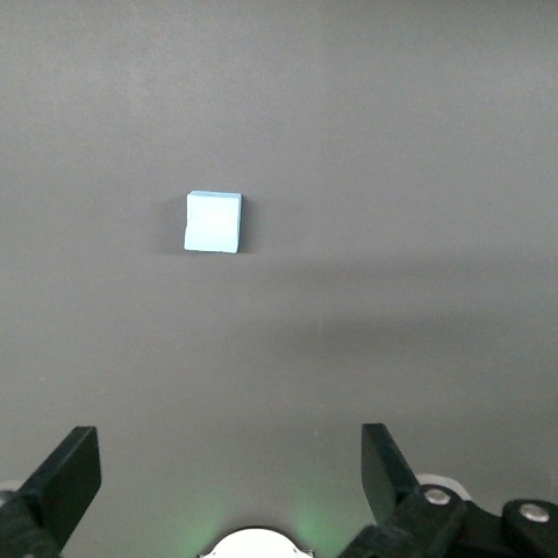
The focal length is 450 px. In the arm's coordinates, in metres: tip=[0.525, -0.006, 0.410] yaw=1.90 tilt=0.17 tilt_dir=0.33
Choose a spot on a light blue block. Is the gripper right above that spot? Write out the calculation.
Light blue block: at (213, 222)
Where the gripper would land: (251, 248)
Error right in the image ≈ -0.040 m
Error up in the image ≈ 0.040 m
Image right, in the arm's axes = (cos(yaw), sin(yaw)) = (cos(1.90), sin(1.90)) = (-0.323, 0.946)
Image up, in the arm's axes = (-sin(yaw), cos(yaw)) = (-0.946, -0.323)
Move = error right * image right + error up * image up = -0.040 * (-0.323, 0.946) + 0.040 * (-0.946, -0.323) = (-0.025, -0.051) m
Goal = tip + move = (0.525, -0.006) + (-0.025, -0.051) = (0.500, -0.057) m
Length of the move = sqrt((-0.025)^2 + (-0.051)^2) = 0.057 m
Lined up (within 0.02 m)? 0.057 >= 0.02, so no
